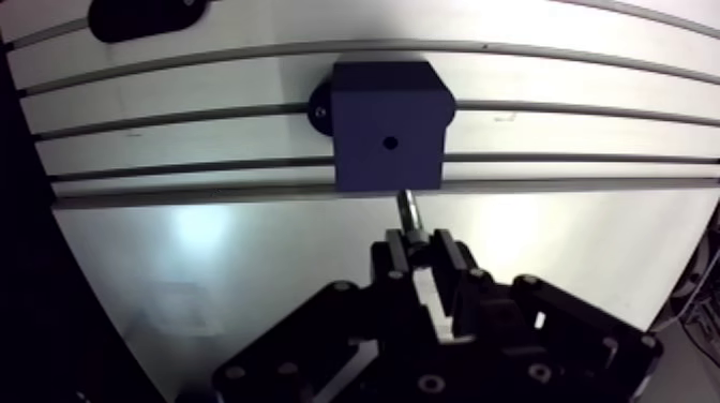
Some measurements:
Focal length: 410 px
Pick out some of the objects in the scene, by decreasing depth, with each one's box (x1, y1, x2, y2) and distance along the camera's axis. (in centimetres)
black plastic part: [306, 79, 333, 137]; 31.5 cm
black plastic part: [331, 58, 456, 192]; 25.7 cm

